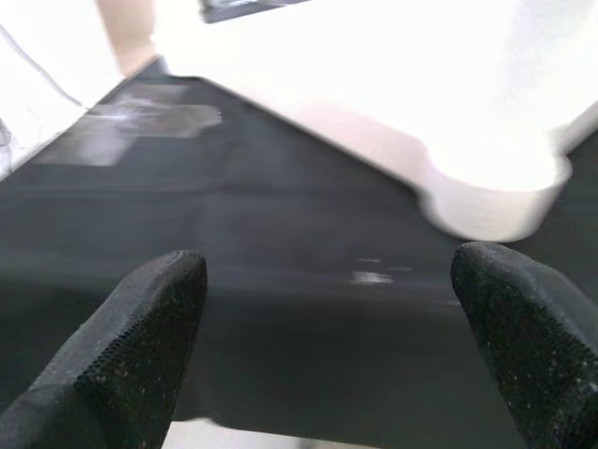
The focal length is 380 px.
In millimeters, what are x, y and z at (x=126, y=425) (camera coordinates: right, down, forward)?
(-28, 34, 62)

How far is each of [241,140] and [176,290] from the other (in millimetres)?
233

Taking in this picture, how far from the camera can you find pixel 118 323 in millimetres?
65

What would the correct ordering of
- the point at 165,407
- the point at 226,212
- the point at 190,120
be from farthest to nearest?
the point at 190,120
the point at 226,212
the point at 165,407

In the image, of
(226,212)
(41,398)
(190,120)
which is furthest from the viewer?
(190,120)

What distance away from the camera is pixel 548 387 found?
6.5cm

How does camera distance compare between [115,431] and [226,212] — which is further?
[226,212]

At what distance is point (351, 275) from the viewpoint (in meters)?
0.19

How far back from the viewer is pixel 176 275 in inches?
3.27

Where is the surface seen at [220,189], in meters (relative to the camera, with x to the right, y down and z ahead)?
(-0.051, -0.020, 0.253)

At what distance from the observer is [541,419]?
6.8 cm

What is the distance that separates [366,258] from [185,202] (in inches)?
4.82

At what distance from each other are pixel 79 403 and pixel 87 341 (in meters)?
0.01

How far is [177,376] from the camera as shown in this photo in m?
0.08

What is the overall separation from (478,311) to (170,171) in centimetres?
23.2

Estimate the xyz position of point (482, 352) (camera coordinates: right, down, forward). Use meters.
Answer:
(0.043, 0.031, 0.088)

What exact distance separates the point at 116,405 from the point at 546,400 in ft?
0.24

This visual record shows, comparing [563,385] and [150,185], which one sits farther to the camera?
[150,185]

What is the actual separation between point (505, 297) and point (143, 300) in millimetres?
71

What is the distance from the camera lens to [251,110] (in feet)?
1.11

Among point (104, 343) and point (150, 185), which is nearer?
point (104, 343)

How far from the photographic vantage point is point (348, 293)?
0.18 meters

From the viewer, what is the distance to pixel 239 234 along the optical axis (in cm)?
21.7
